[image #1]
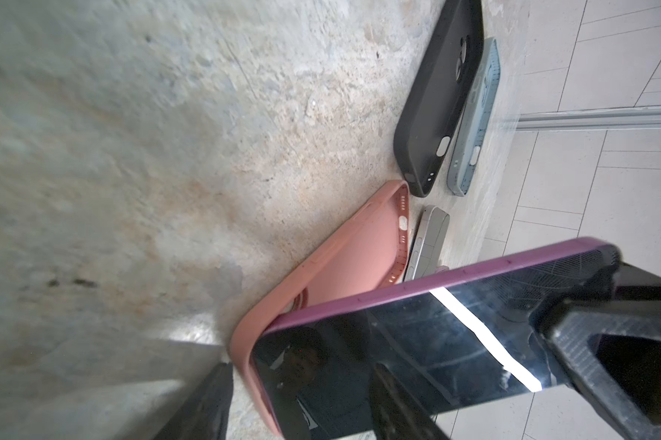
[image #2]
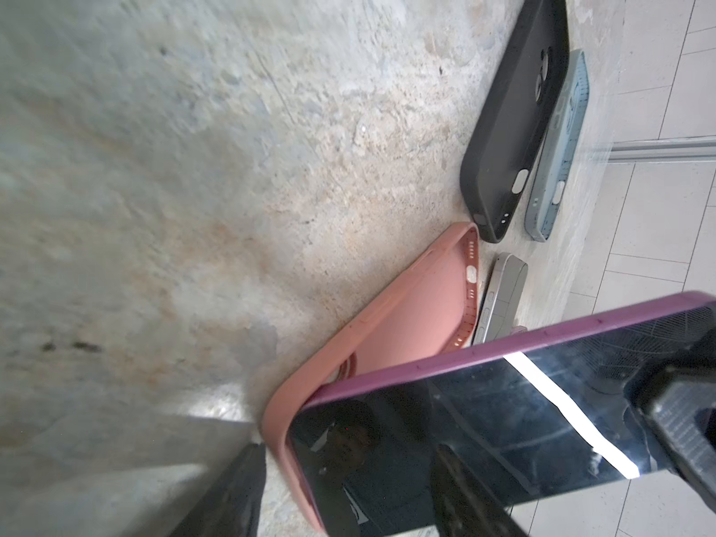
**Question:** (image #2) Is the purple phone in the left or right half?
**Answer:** right

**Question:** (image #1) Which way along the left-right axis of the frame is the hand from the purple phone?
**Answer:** left

